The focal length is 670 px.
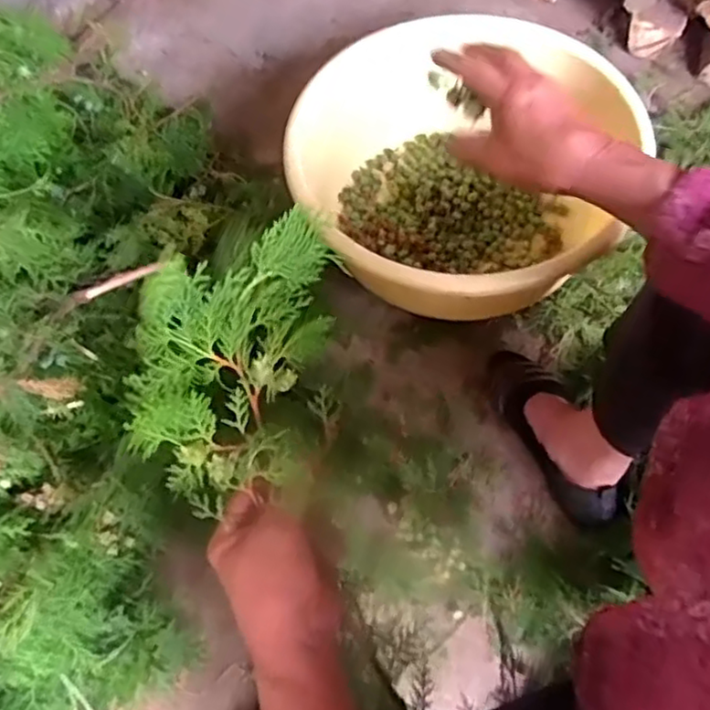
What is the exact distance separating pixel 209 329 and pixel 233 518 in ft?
0.379

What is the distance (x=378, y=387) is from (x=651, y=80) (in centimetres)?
68.7

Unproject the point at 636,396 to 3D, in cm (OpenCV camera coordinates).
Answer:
(27.8, 3.9, 66.8)

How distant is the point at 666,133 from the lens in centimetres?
99.7

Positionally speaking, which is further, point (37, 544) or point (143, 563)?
point (143, 563)

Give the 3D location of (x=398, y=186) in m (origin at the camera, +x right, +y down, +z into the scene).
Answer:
(0.067, -0.255, 0.990)

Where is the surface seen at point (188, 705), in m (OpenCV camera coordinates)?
(-0.177, 0.370, 0.747)

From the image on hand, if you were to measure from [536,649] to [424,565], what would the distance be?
142mm

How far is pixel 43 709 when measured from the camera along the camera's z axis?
71.1 cm

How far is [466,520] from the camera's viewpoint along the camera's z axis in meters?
0.796

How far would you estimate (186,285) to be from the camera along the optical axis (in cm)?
37.6

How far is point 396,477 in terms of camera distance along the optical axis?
2.634 ft

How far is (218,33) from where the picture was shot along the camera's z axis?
1173 millimetres

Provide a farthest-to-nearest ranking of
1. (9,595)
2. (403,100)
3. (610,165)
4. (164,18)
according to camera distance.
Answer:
(164,18) → (403,100) → (9,595) → (610,165)

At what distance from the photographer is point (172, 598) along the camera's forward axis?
0.791 m

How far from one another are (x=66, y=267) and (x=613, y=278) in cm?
69.9

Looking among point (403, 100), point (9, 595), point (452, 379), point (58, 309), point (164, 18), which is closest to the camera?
point (9, 595)

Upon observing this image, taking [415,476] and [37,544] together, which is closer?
[37,544]

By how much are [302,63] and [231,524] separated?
94.2 centimetres

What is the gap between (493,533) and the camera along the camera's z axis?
791 millimetres

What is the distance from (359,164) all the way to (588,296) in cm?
41.1

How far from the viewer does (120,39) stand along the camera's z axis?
3.610 ft

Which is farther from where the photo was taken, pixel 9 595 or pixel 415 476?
pixel 415 476
